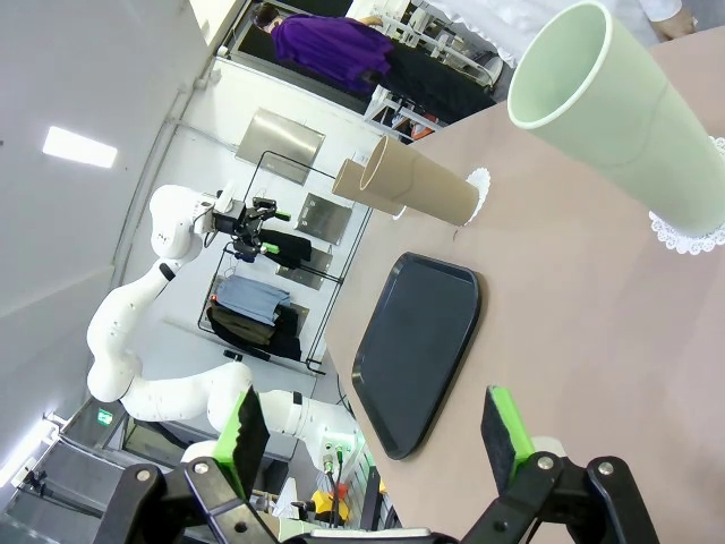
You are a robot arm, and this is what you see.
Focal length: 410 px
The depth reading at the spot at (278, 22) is 2.20m.
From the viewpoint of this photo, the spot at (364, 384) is 0.72m away.
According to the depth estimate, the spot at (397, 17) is 2.64m from the camera.
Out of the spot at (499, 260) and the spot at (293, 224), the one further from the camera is the spot at (293, 224).
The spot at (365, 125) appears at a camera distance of 4.26m.
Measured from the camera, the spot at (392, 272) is 0.77m away.
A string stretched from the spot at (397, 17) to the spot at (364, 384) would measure 2.91m.
